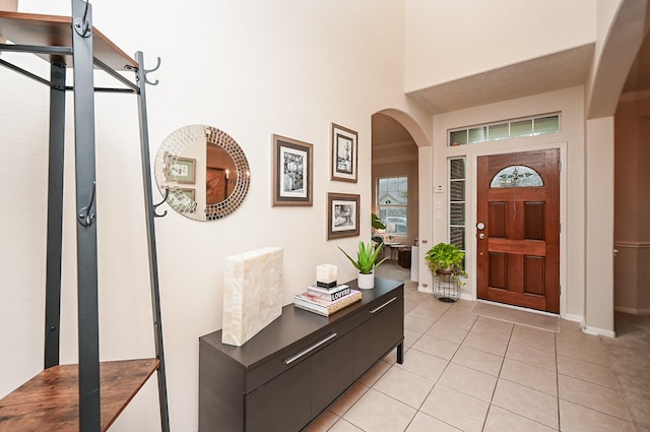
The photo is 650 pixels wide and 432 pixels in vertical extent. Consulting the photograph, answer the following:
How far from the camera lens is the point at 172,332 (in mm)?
1451

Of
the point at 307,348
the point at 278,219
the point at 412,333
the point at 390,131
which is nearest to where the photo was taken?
the point at 307,348

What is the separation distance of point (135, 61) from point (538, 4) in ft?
12.3

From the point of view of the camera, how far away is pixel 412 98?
376 centimetres

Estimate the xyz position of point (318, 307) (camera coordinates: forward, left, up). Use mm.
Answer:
(1801, 43, -597)

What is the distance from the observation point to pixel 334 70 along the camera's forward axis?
2.47m

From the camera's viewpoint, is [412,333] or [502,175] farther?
[502,175]

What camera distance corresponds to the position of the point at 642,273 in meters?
3.68

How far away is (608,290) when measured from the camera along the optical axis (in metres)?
3.05

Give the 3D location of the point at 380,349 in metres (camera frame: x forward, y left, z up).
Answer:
(2.19, -0.44, -1.06)

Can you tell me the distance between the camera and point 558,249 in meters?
3.60

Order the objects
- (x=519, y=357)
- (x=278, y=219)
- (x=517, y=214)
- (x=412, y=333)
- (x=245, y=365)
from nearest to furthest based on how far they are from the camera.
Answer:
(x=245, y=365) → (x=278, y=219) → (x=519, y=357) → (x=412, y=333) → (x=517, y=214)

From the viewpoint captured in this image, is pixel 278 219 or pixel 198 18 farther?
pixel 278 219

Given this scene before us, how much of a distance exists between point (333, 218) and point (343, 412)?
1.45m

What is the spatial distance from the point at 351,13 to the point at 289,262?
2445mm

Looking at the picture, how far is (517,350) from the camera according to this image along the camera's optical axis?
2.76 m

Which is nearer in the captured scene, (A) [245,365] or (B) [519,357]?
(A) [245,365]

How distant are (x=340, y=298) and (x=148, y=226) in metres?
1.26

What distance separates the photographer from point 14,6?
3.17 feet

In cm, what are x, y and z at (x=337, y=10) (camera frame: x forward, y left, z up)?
(251, -12, 187)

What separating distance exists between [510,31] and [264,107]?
289 centimetres

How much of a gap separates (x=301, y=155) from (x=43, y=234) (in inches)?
59.2

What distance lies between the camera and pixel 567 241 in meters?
3.55
